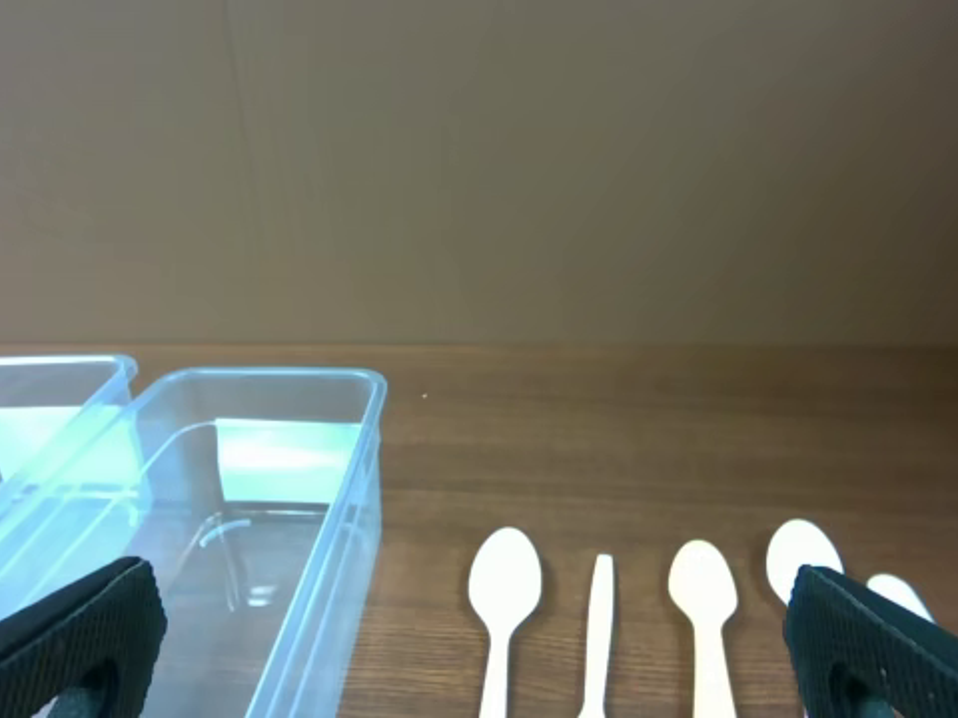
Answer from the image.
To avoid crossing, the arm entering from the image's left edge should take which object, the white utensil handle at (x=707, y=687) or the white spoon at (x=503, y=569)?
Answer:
the white spoon
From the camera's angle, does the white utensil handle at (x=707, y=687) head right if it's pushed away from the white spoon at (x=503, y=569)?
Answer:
yes
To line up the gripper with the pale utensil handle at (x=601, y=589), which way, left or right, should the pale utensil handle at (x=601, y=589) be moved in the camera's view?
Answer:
left
